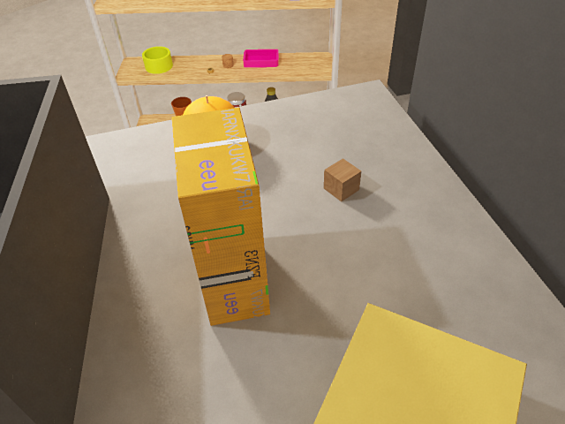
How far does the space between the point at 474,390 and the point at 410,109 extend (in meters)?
0.59

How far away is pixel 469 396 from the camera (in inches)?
13.45

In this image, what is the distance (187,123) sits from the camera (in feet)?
1.38

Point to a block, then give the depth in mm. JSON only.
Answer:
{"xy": [342, 179], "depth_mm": 578}

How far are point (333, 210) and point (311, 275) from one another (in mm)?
97

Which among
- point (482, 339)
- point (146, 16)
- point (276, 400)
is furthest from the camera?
point (146, 16)

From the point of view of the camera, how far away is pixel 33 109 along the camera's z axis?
50.4 cm

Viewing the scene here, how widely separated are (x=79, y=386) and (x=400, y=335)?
285 mm

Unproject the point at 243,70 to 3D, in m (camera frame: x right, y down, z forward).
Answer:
(-0.128, -0.461, 1.632)

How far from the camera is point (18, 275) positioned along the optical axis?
355mm

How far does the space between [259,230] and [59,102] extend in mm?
240

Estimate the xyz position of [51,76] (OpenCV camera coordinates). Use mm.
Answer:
(-225, -132, 488)

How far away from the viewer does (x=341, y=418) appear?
13.15 inches

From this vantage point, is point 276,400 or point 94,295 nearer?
point 276,400

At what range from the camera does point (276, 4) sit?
142.6 cm

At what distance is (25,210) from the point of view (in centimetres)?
37.8

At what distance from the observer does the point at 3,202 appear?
0.58 meters

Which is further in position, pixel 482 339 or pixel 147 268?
pixel 147 268
